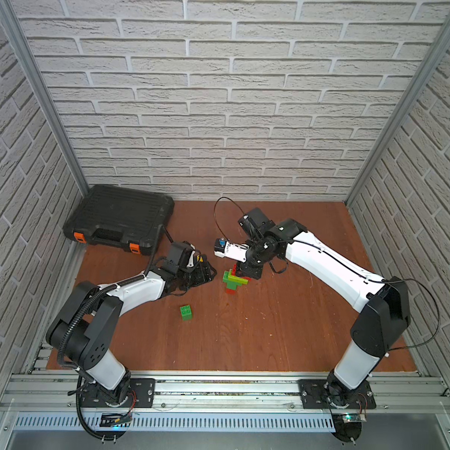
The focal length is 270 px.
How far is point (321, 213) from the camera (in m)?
1.22
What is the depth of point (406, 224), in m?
0.91
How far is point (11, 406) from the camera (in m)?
0.74
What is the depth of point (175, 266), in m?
0.72
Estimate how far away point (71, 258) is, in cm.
109.1
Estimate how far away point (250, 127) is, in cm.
100.2
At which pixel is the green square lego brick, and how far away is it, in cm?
(186, 311), 87.4 cm
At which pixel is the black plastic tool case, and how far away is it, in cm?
(132, 220), 107.5 cm
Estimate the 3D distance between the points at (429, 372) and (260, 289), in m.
0.56
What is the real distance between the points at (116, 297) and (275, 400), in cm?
55.7
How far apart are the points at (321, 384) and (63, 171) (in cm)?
113.9
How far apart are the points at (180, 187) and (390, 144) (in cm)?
83.9
